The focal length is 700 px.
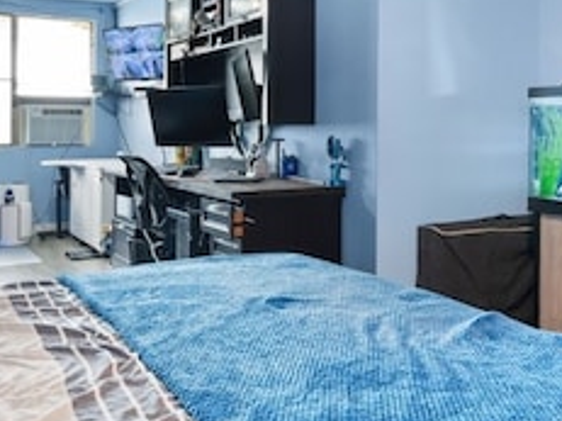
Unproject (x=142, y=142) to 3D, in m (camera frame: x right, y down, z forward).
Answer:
(-1.36, -0.72, 7.26)

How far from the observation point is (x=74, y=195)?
714cm

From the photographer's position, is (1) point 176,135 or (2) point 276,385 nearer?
(2) point 276,385

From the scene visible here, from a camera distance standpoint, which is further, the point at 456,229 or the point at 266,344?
the point at 456,229

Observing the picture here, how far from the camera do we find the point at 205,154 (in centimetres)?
541

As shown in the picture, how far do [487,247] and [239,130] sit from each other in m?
2.01

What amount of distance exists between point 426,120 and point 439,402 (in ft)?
8.75

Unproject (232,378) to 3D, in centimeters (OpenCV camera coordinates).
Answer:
(-8, 30, 132)

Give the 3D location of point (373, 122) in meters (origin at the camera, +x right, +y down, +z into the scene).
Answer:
(0.49, -0.46, 3.57)

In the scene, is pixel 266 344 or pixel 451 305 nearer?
pixel 266 344

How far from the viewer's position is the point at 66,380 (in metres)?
1.37

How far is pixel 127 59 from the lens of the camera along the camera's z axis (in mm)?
7064

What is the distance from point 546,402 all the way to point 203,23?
13.7 feet

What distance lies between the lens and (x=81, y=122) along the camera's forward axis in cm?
781

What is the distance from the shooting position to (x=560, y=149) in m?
3.39

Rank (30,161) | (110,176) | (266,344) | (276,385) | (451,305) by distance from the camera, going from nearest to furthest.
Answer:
1. (276,385)
2. (266,344)
3. (451,305)
4. (110,176)
5. (30,161)

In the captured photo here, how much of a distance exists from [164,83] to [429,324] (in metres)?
4.74

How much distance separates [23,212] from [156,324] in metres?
5.93

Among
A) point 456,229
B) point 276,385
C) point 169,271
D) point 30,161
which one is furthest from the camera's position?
point 30,161

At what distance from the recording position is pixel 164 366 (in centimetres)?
141

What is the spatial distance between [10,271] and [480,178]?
3853 millimetres

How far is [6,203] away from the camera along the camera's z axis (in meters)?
7.17

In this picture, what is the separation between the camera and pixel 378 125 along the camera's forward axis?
11.6ft
